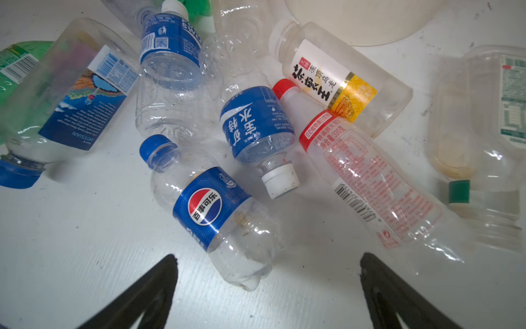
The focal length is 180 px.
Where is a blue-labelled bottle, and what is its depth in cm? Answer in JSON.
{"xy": [229, 223], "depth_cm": 13.9}
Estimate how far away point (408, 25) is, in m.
0.213
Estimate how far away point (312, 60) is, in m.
0.177
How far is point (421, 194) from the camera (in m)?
0.134
